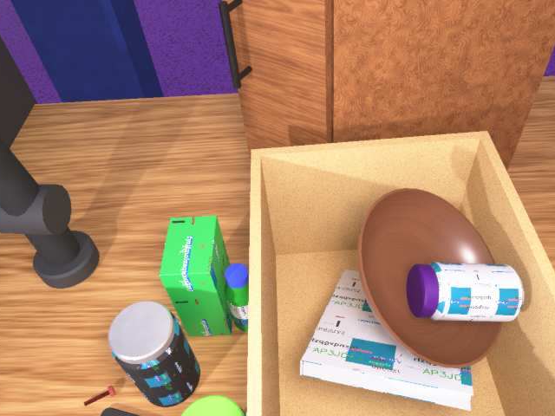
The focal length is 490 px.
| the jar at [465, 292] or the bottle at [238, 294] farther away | bottle |
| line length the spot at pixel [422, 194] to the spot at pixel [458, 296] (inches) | 5 |
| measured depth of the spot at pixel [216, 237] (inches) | 25 |
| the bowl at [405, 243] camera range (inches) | 22 |
